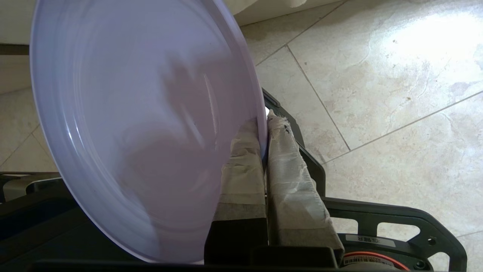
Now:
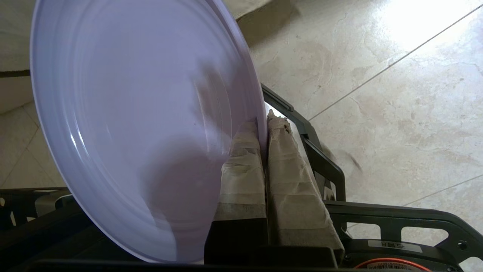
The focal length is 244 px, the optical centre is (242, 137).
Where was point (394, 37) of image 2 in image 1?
out of view
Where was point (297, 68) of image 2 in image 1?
[387, 75]
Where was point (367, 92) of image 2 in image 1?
[465, 109]
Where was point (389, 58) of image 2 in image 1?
out of view
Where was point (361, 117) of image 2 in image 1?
[451, 134]
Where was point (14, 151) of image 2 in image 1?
[15, 135]
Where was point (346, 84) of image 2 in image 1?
[441, 97]
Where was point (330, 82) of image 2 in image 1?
[423, 95]
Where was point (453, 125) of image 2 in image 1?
out of view
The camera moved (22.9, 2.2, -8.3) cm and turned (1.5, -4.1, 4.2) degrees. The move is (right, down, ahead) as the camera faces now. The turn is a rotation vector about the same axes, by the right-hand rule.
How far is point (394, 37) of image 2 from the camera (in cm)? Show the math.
Match in image 1: out of view, so can't triangulate
Depth by eye ≈ 53.9 cm
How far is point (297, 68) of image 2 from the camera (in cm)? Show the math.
Match in image 1: (387, 75)
Lens distortion: small
Without the rotation = (387, 75) rotated by (-1.5, 4.1, -4.2) degrees = (406, 68)
Parallax in x = 406 − 297 = 109 px
Pixels from centre = 406 − 242 = 164 px
Depth = (focal length × move right − pixels from centre × move ahead) ÷ parallax = (244 × 22.9 − 164 × (-8.3)) ÷ 109 = (5587.6 − (-1361.2)) ÷ 109 = 6948.8 ÷ 109 = 63.8 cm
